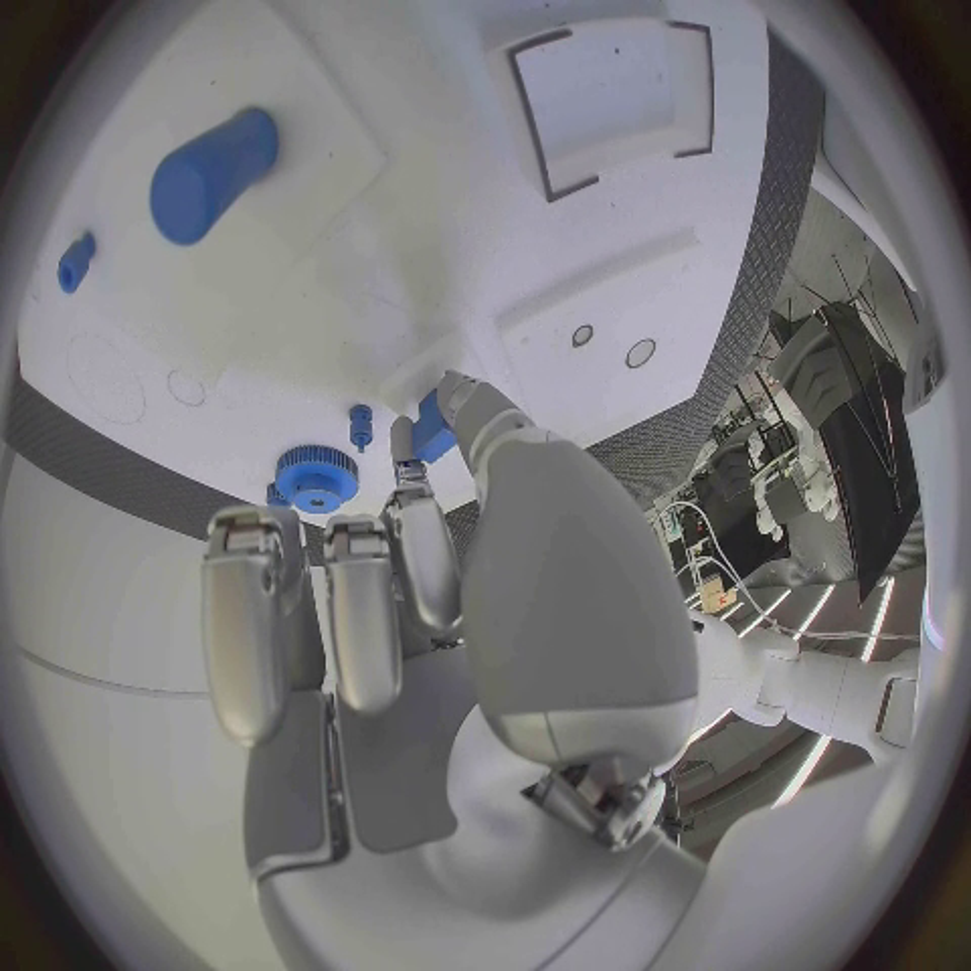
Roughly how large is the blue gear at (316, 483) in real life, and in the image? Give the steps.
Actual size ≈ 4.3 cm
Edge pixels: (316, 446), (316, 512)
Apparent size = 512 - 446 = 66 px
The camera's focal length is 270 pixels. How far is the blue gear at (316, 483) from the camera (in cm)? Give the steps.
Distance from the camera = focal length × actual size / apparent size = 270 × 4.3 / 66 = 17.6 cm
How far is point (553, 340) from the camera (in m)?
0.134
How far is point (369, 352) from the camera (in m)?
0.124
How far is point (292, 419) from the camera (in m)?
0.140
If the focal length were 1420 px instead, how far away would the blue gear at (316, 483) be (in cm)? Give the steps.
Distance from the camera = focal length × actual size / apparent size = 1420 × 4.3 / 66 = 92.5 cm
